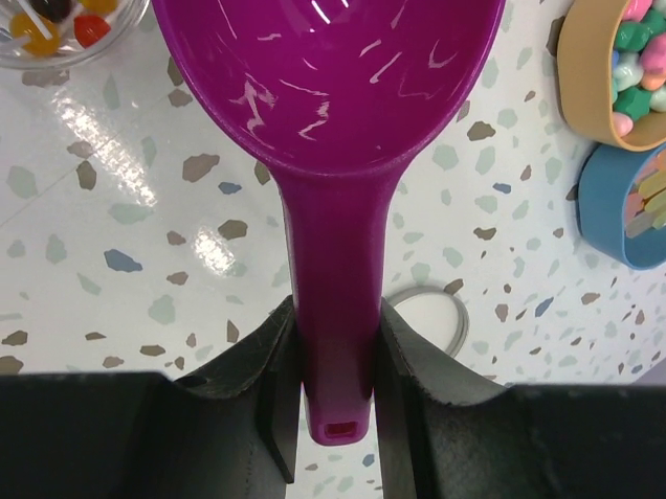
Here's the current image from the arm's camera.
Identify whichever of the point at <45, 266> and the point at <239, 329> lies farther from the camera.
The point at <239, 329> sits farther back.
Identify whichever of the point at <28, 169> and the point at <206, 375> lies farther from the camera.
The point at <28, 169> sits farther back.
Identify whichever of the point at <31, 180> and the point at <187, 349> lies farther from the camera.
The point at <187, 349> sits farther back.
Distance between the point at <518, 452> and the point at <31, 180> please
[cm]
Around 22.8 cm.
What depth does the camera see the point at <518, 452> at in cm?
The depth is 3.2 cm.
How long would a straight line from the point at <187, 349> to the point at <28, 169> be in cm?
It's about 12.9 cm.
